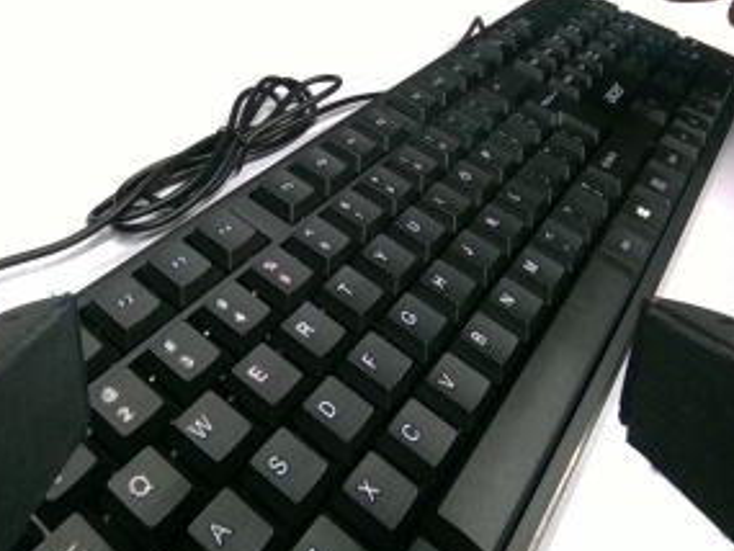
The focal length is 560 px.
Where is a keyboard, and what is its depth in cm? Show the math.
Pixel: (354, 343)
Edge pixels: (174, 232), (591, 423)
Apparent span = sqrt((591 - 174)^2 + (423 - 232)^2) = 459 px
Real span: about 13.1 cm
Depth = focal length * real span / apparent span = 560 * 13.1 / 459 = 16.0 cm
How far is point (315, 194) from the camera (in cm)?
18.7
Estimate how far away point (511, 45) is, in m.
0.283
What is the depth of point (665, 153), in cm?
24.0
